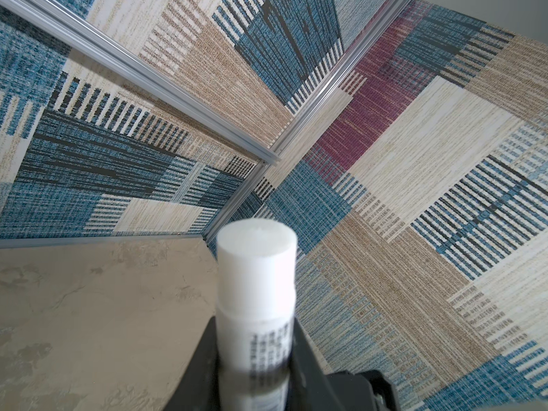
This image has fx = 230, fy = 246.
Between the spot at x=239, y=81 and the spot at x=85, y=137, what's closest to the camera? Reply in plain English.

Pretty sure it's the spot at x=85, y=137.

500mm: is the spot at x=111, y=85 farther than that from the camera? Return a boolean.

False

Based on this photo, what's the distance between the spot at x=85, y=137 and the spot at x=138, y=285 in mm? Reply in plain English.

Best guess: 314mm.

